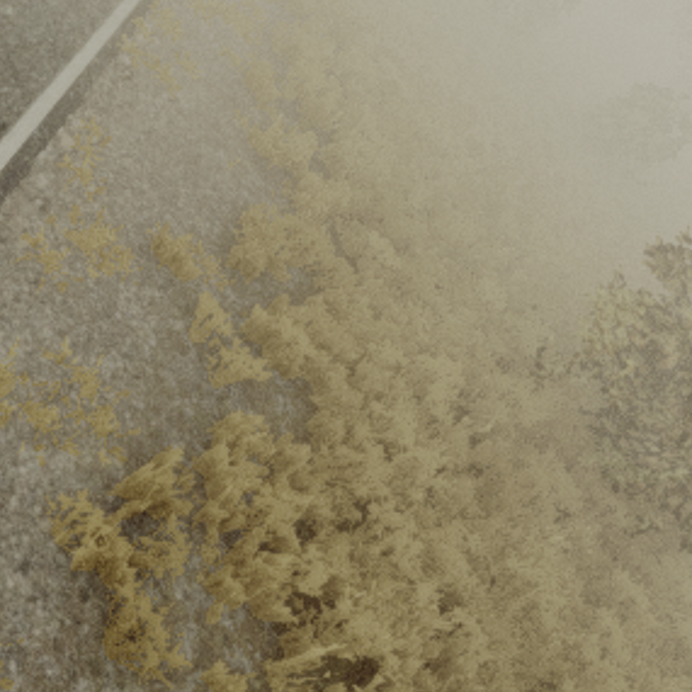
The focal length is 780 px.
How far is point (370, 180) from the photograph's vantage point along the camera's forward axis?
11.7 meters

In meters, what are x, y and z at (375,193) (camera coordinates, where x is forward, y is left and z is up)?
(11.61, -0.42, 2.30)

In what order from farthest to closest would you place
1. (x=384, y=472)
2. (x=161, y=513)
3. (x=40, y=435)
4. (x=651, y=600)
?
(x=651, y=600) > (x=384, y=472) > (x=161, y=513) > (x=40, y=435)

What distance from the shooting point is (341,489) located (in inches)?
292

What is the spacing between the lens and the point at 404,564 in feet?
24.3

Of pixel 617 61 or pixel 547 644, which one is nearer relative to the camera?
pixel 547 644

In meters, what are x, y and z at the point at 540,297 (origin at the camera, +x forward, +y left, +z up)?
(13.39, -3.01, 0.90)

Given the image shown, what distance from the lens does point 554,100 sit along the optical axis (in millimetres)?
25442

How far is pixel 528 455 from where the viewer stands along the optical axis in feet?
33.4

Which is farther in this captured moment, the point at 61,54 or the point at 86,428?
the point at 61,54

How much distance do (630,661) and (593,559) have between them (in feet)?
3.17

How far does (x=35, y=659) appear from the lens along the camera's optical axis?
4.75 m

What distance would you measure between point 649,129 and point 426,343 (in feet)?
59.8

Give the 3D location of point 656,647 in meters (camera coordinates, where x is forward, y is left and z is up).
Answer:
(9.74, -3.08, -2.95)

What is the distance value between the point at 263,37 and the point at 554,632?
918 centimetres

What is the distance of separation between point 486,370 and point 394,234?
2.08 m

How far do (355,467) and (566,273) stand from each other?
9373 millimetres

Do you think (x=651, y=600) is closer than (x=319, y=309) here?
No

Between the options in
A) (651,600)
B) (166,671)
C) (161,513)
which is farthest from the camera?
(651,600)

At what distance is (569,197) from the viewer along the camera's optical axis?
1940 centimetres

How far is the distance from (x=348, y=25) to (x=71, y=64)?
27.1 feet

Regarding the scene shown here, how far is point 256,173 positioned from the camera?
9707 mm
